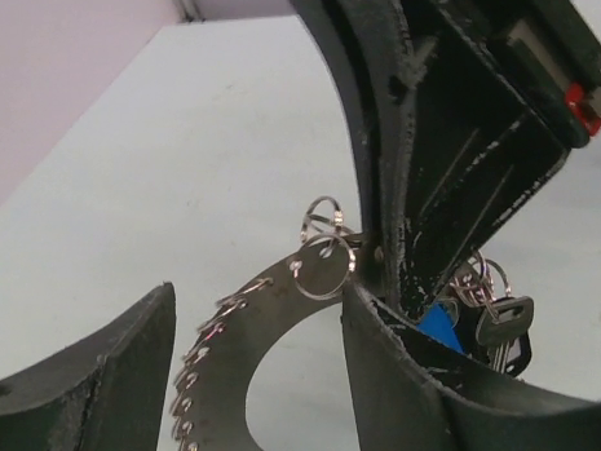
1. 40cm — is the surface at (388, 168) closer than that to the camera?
yep
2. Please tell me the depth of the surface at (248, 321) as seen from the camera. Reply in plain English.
Close to 19.0cm.
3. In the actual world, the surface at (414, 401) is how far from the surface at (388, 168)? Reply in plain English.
Best guess: 10.6cm.
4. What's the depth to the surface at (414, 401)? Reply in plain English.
8.1cm.
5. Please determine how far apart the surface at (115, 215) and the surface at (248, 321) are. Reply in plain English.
Around 42.8cm, point to point.
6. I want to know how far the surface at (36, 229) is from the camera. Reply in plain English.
Looks like 59.0cm.
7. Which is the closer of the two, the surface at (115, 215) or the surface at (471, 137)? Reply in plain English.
That's the surface at (471, 137).
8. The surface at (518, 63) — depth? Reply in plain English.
It's about 16.1cm away.
